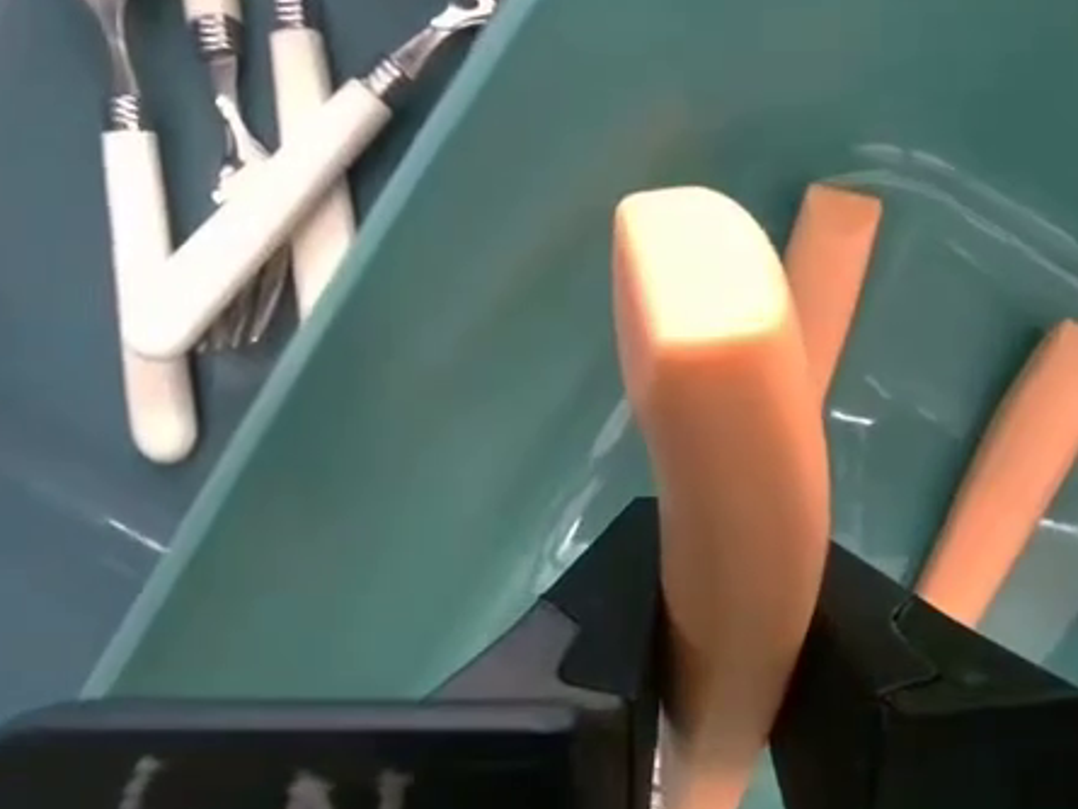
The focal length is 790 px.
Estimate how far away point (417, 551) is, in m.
0.145
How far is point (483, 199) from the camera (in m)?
0.095
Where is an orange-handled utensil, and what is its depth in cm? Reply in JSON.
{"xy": [718, 434], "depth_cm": 6.1}
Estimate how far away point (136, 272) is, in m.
0.202
